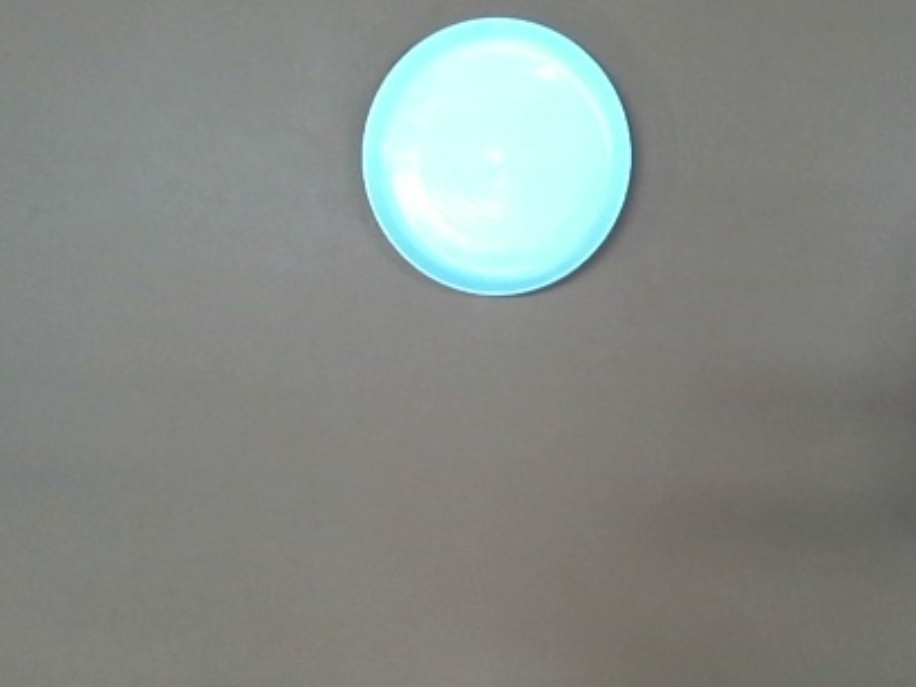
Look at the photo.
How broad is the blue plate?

7.3in.

